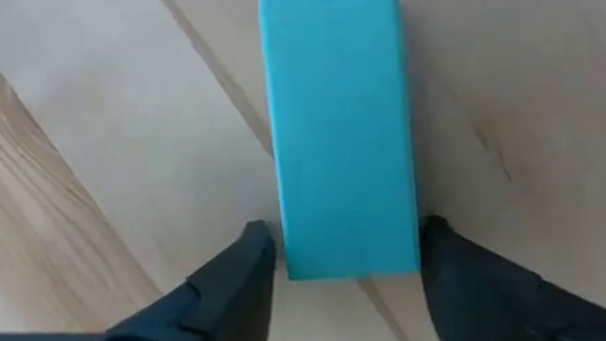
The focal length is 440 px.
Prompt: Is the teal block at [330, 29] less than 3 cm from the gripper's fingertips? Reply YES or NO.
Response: NO

